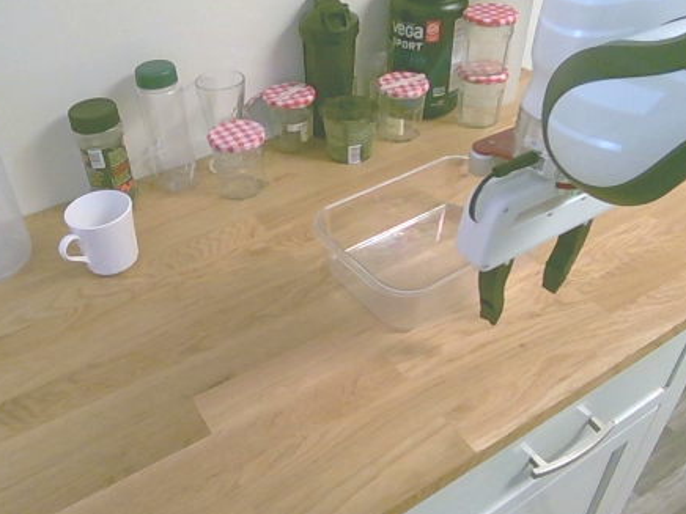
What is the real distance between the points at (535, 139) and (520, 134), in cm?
2.0
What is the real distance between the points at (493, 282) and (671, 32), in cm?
27.4
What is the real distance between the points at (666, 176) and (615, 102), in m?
0.051
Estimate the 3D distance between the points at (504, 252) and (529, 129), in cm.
10.7
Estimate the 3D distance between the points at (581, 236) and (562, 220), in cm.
6.7
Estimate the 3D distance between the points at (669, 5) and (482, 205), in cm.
18.7
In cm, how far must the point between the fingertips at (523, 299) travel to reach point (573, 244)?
7.5
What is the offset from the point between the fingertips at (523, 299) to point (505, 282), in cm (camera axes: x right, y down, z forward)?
-4.0, -2.4, -6.0
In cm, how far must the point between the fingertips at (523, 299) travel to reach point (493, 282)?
7.7
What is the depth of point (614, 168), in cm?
36.5
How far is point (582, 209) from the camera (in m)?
0.569
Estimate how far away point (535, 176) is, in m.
0.517
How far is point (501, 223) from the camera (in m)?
0.511
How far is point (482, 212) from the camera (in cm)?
51.1
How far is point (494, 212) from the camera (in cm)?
50.2
